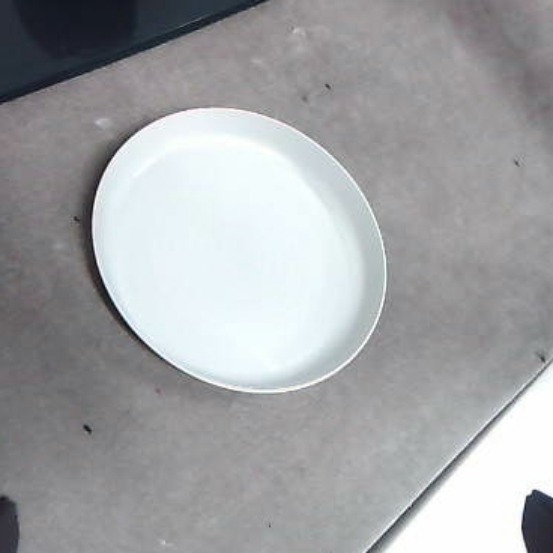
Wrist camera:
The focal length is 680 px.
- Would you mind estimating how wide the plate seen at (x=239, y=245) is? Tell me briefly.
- It's about 189 millimeters across.
